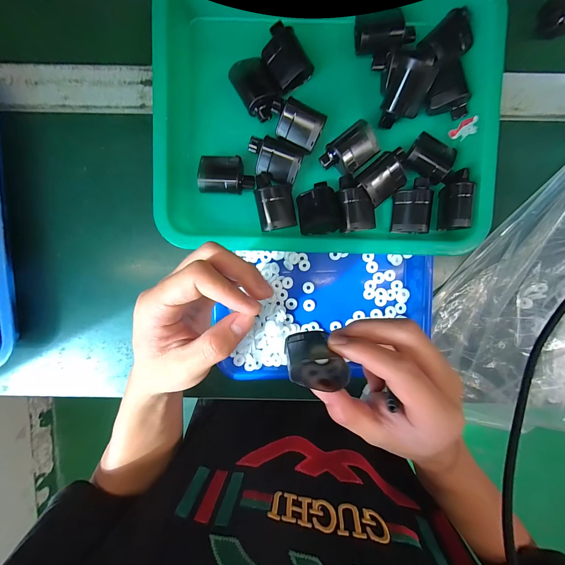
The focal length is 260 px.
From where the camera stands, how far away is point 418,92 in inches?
9.91

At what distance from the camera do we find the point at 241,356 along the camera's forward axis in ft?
1.01

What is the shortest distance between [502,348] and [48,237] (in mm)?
566

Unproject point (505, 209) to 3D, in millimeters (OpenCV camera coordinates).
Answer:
(269, -88, 314)

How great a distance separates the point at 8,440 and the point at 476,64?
1.61 metres

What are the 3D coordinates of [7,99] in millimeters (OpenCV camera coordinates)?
(-317, -211, 300)

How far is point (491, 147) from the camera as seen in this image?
0.815ft

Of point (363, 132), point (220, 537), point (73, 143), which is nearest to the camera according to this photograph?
point (220, 537)

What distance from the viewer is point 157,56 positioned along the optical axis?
0.805 ft

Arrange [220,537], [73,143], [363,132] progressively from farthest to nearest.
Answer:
[73,143] → [363,132] → [220,537]

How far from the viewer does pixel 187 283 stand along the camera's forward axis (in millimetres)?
152

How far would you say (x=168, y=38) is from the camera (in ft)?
0.82

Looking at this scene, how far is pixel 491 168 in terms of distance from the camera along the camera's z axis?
0.25m

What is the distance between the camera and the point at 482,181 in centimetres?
25.1

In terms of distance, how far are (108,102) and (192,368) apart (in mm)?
337

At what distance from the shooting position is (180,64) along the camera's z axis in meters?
0.26

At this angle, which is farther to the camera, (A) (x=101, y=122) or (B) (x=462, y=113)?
(A) (x=101, y=122)

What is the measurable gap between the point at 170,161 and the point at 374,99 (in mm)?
220

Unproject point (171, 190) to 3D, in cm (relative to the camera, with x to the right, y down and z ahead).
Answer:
(-11.0, -9.0, 25.7)

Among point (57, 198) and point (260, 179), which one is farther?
point (57, 198)

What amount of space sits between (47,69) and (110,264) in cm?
23.5

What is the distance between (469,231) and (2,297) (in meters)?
0.50
